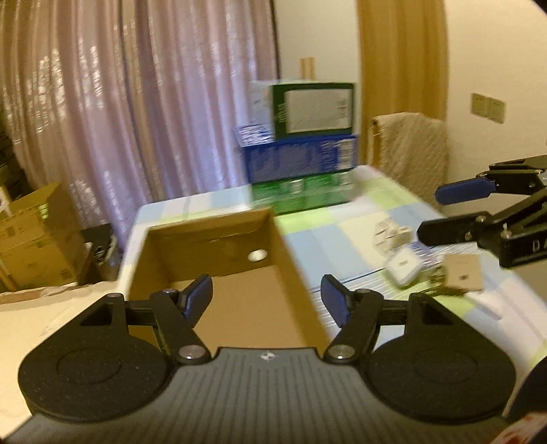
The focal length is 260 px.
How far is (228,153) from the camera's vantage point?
1.549 meters

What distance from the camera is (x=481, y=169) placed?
30.29 inches

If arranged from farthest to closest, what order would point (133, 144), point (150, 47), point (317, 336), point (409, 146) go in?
1. point (133, 144)
2. point (150, 47)
3. point (409, 146)
4. point (317, 336)

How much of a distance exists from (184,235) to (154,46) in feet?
4.175

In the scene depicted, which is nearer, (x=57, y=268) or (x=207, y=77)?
(x=57, y=268)

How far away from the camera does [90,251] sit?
1132 mm

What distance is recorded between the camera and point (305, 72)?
1.035 m

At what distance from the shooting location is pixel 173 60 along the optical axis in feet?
3.863

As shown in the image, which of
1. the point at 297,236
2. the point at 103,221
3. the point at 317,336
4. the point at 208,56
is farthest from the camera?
the point at 103,221

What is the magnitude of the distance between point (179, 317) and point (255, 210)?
1.117 ft

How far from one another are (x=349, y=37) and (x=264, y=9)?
0.822 m

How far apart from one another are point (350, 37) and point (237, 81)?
825 mm

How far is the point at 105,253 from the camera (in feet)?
4.248

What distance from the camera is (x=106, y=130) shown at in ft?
4.081

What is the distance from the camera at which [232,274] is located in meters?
0.471

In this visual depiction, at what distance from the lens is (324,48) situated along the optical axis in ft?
2.783

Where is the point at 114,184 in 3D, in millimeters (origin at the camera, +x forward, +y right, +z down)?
(1427, -987, -208)

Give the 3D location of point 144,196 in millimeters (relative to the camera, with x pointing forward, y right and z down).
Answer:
(1529, -801, -128)

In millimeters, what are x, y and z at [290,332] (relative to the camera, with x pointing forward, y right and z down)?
(353, 34, 174)

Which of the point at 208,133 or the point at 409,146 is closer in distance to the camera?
the point at 409,146

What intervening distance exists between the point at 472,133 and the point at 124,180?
189.6 centimetres

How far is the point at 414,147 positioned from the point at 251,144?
2.186 ft

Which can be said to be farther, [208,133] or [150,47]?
[208,133]
